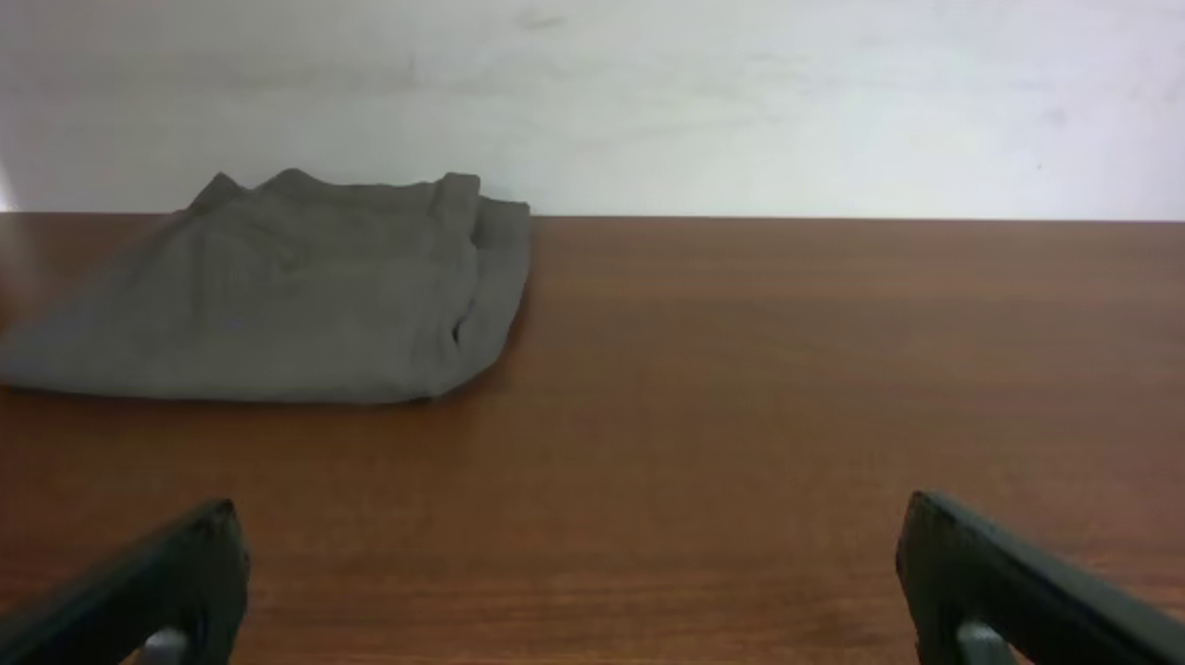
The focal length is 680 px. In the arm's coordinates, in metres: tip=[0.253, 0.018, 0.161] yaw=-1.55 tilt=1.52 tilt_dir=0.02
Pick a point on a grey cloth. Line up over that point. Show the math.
Grey cloth: at (314, 291)
Going straight down, the gripper lands: below the image
Gap right in the image ≈ -0.177 m
Gap up in the image ≈ 0.333 m
Image right, in the arm's axes = (cos(yaw), sin(yaw)) = (cos(-1.55), sin(-1.55)) = (0.021, -1.000)
Image up, in the arm's axes = (-sin(yaw), cos(yaw)) = (1.000, 0.021)
Move = gap right × image right + gap up × image up = -0.177 × (0.021, -1.000) + 0.333 × (1.000, 0.021) = (0.329, 0.184) m
Goal = tip + move = (0.253, 0.018) + (0.329, 0.184) = (0.582, 0.202) m
Length of the move = √(0.329² + 0.184²) = 0.377 m
Lined up before the move (within 0.02 m)? 0.377 ≥ 0.02, so no
